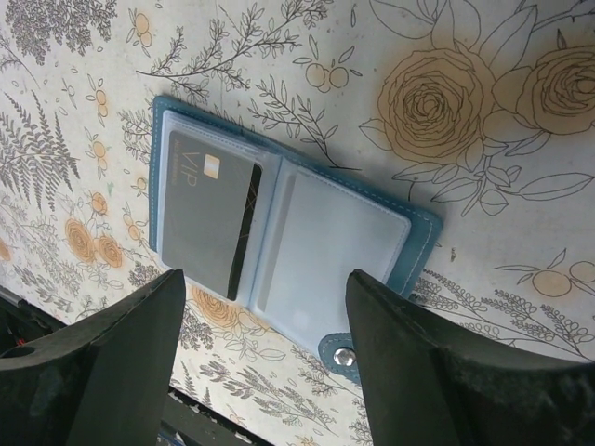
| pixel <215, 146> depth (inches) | 7.4 |
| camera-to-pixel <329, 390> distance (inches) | 9.1 |
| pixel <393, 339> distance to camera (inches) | 3.7 |
